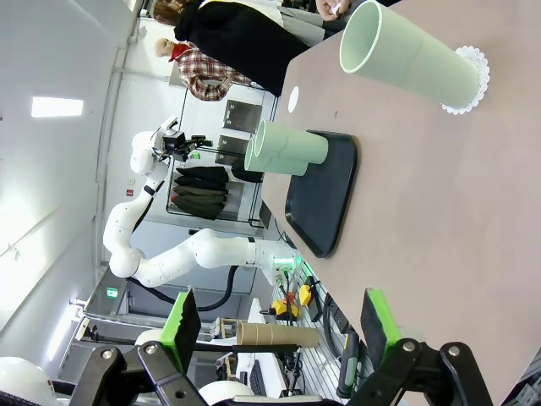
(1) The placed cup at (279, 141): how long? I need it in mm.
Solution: About 171 mm.
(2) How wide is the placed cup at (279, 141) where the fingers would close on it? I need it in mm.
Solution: About 73 mm.
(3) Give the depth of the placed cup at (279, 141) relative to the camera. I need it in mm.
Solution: About 650 mm.
